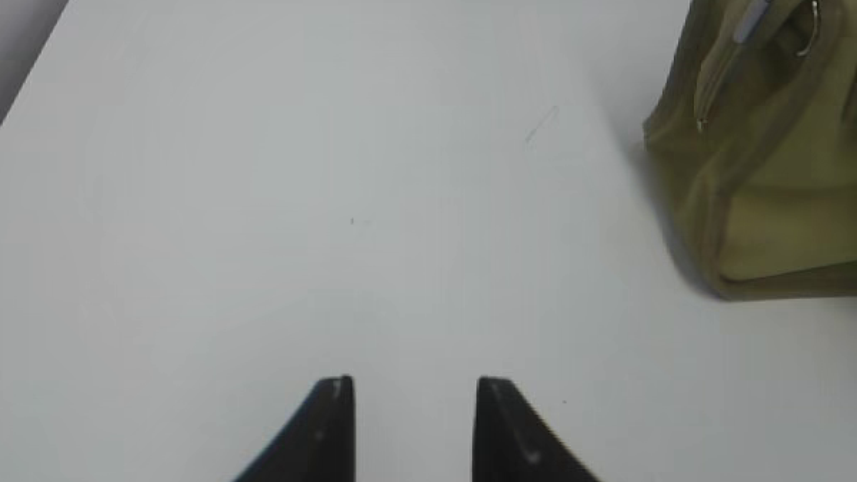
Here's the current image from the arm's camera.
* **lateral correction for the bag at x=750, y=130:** right
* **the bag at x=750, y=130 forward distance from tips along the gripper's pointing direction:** 10.3 in
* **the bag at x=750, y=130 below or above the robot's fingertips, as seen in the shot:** above
